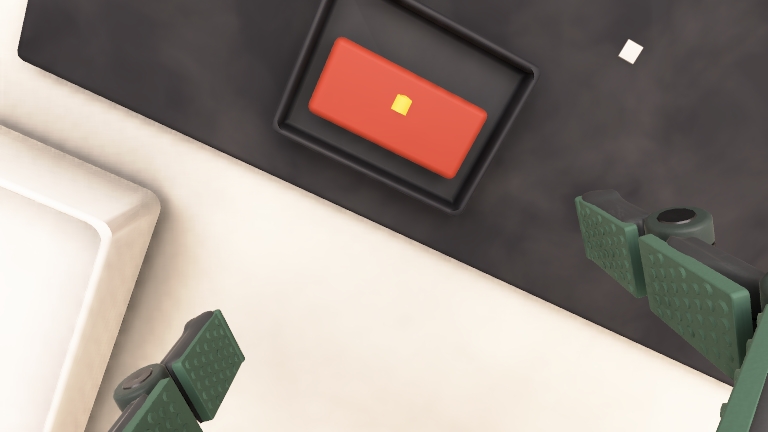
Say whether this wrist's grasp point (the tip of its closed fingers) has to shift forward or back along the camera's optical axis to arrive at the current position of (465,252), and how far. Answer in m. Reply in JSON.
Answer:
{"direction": "forward", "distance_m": 0.053}

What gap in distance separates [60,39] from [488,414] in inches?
11.42

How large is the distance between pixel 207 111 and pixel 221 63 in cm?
2.2

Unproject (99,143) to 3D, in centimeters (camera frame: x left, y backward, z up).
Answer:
(13.7, -21.6, 3.5)

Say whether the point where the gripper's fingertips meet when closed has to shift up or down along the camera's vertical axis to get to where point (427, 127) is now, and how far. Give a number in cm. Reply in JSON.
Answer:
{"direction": "up", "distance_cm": 6.1}

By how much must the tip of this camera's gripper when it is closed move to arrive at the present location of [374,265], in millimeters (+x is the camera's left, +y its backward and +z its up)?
(11, -66, -1)

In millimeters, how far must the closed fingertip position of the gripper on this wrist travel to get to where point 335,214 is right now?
70

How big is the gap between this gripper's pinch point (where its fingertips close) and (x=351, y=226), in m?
0.066

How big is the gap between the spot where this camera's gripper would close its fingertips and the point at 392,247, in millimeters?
64

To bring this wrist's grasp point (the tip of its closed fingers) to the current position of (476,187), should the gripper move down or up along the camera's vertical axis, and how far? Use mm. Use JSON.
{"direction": "up", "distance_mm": 38}

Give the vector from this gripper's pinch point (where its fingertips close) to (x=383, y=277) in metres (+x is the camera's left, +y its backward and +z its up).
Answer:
(0.006, -0.068, -0.007)

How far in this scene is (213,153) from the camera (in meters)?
0.218

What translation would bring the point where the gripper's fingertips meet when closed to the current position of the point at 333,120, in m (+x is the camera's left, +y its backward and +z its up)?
(0.026, -0.011, 0.064)

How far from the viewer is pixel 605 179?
211 mm

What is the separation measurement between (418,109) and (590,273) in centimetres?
12.5

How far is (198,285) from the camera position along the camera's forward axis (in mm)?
240

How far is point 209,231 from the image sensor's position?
0.231 meters

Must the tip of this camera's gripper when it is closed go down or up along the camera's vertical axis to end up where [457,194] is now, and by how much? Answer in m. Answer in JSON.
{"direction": "up", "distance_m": 0.035}

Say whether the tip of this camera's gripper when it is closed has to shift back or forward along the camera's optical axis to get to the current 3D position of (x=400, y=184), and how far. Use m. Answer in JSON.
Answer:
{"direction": "forward", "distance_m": 0.022}

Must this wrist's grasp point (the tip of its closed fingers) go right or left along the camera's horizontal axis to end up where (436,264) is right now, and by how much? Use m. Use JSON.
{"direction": "right", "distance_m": 0.022}
